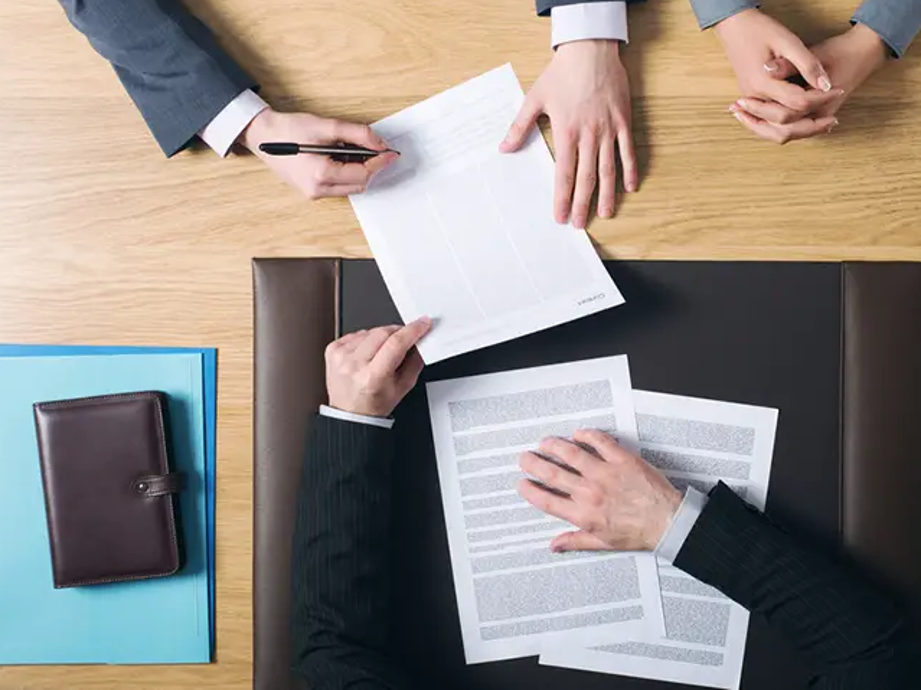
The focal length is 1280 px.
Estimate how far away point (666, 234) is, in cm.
134.3
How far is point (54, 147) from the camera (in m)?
1.361
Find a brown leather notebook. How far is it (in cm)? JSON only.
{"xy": [107, 489], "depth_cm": 132.8}
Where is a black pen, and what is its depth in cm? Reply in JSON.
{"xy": [325, 151], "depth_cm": 129.5}
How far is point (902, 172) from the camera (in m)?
1.344
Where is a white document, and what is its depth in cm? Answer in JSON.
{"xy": [516, 529], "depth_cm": 133.5}
